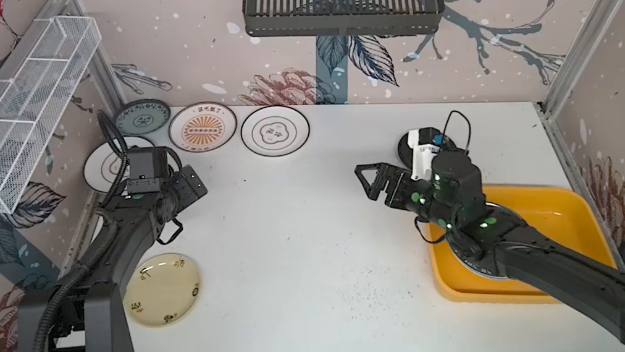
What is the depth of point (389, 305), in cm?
88.4
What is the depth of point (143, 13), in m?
1.058
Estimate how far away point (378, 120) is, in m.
1.214
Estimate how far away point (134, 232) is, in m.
0.581
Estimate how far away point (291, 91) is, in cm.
122.9
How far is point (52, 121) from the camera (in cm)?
78.7
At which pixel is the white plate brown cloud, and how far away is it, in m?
(268, 132), 1.165 m
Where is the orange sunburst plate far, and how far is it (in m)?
(198, 127), 1.185 m
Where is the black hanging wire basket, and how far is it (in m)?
(278, 1), 0.952 m
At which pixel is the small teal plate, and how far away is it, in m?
(140, 116), 1.208 m
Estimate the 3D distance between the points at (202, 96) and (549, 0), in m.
0.895
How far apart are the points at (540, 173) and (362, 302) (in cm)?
55.6
